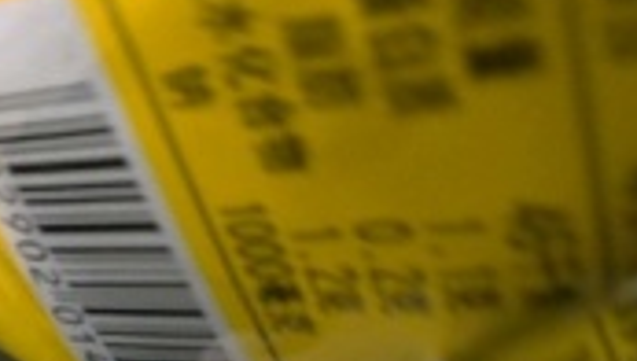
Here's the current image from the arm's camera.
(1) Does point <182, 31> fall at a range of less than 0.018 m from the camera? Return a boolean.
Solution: False
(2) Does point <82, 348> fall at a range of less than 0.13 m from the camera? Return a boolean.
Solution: True
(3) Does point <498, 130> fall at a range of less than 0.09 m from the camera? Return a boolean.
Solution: True
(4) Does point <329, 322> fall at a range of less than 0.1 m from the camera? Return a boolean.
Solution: True
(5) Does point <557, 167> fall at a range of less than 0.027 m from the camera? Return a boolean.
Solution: False
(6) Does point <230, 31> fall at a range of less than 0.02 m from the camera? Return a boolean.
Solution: False
